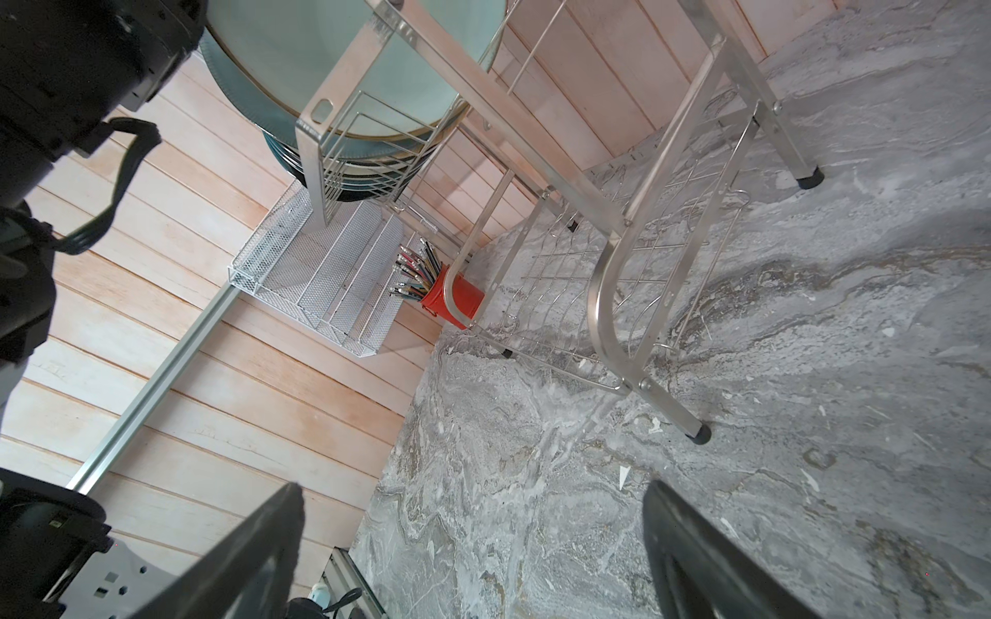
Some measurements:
[request] Figure out the distance from the fingertips to the rack at (600, 305).
[reply] The gap is 0.162 metres.
